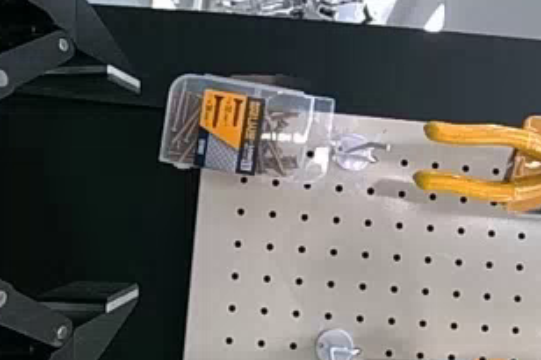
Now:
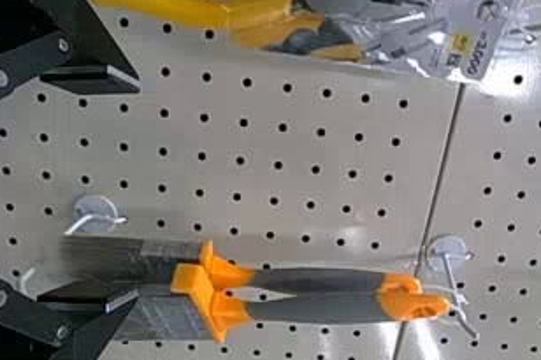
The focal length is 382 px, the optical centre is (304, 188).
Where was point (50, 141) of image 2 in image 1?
[303, 284]
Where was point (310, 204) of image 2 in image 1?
[514, 330]
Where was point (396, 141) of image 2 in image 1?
out of view
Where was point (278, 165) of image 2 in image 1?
[487, 297]
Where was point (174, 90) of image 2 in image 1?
[405, 239]
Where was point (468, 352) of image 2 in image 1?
out of view
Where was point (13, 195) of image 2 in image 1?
[265, 333]
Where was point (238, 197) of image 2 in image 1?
[454, 326]
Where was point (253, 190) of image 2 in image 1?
[468, 319]
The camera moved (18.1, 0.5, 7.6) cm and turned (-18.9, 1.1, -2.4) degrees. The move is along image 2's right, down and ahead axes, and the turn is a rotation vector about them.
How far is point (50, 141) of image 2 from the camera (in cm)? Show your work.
Same point in image 1: (303, 284)
Lens distortion: small
With the camera's turn undone = (303, 284) rotated by (18.9, -1.1, 2.4) degrees = (294, 156)
Disparity in x = 294 − 50 = 244 px
Pixels from centre = 294 − 304 = -10 px
Depth = (focal length × move right − pixels from centre × move ahead) ÷ disparity = (382 × 18.1 − (-10) × 7.6) ÷ 244 = (6914.2 − (-76)) ÷ 244 = 6990.2 ÷ 244 = 28.6 cm
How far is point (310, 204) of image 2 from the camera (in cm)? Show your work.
Same point in image 1: (514, 330)
Lens distortion: small
With the camera's turn undone = (514, 330) rotated by (18.9, -1.1, 2.4) degrees = (488, 205)
Disparity in x = 488 − 310 = 178 px
Pixels from centre = 488 − 304 = 184 px
Depth = (focal length × move right − pixels from centre × move ahead) ÷ disparity = (382 × 18.1 − 184 × 7.6) ÷ 178 = (6914.2 − 1398.4) ÷ 178 = 5515.8 ÷ 178 = 31.0 cm
